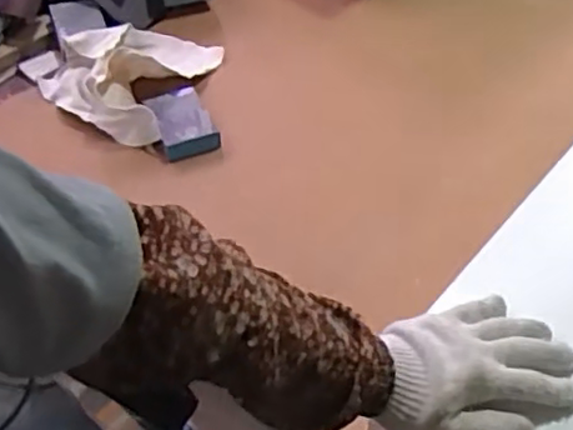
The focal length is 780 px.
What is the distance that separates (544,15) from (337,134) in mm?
385

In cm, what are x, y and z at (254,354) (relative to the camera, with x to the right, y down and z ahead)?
(-2.0, 8.7, 48.8)

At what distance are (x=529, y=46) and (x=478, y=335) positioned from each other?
2.001 ft

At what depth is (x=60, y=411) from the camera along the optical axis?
1.537m

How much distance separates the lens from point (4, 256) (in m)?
0.339

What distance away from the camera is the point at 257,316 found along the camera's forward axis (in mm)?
492

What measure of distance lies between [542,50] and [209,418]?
0.716 m

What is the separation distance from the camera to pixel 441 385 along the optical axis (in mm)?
574

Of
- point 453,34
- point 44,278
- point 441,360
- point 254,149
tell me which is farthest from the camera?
point 453,34

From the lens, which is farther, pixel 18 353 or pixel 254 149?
pixel 254 149

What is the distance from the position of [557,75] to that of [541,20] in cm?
13.6

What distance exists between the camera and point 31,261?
349 mm

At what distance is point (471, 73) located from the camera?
1086 millimetres

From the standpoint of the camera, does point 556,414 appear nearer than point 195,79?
Yes

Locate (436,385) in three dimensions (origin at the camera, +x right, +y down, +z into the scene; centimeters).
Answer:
(11.1, 12.6, 57.5)

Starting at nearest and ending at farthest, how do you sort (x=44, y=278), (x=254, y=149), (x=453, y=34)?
1. (x=44, y=278)
2. (x=254, y=149)
3. (x=453, y=34)

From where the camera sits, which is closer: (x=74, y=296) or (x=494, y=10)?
(x=74, y=296)

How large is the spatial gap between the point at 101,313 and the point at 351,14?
0.886m

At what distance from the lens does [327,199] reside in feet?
3.090

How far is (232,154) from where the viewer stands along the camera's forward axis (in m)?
0.991

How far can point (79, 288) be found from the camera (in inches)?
14.82

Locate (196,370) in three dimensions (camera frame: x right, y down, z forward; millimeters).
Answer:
(-53, 92, 460)

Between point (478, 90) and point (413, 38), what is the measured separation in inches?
5.85
